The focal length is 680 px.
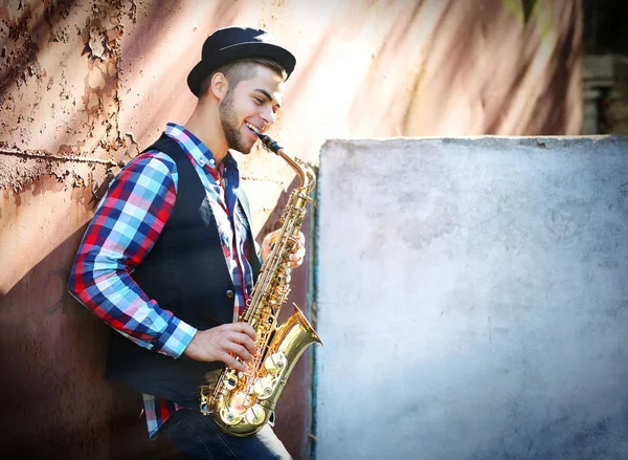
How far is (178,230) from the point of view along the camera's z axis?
7.93ft

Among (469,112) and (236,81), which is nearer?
(236,81)

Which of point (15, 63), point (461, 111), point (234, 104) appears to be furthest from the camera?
point (461, 111)

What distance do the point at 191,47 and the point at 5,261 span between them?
1.31 m

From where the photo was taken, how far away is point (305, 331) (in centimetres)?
293

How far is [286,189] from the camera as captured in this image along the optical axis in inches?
148

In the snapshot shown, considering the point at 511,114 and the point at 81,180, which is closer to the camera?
the point at 81,180

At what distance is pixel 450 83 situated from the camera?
5.58m

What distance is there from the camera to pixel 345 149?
377 cm

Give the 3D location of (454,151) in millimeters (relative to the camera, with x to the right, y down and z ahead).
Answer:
(762, -425, 3707)

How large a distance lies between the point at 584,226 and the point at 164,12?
7.83 feet

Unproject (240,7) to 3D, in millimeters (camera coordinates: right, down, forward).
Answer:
(-369, -1109, 3424)

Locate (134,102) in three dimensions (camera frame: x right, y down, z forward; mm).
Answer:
(-716, -509, 2730)

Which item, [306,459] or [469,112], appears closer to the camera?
[306,459]

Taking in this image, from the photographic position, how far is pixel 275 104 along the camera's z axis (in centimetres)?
277

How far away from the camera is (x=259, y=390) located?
2.64 meters

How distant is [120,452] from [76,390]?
378mm

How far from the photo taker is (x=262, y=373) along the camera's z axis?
2.71 meters

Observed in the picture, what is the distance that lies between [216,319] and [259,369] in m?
0.34

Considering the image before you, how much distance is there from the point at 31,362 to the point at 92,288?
0.35 meters

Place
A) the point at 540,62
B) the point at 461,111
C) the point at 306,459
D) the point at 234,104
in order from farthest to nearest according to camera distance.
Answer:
the point at 540,62, the point at 461,111, the point at 306,459, the point at 234,104

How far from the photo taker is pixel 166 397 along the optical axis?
2.40 metres

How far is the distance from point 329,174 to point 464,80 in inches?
97.7
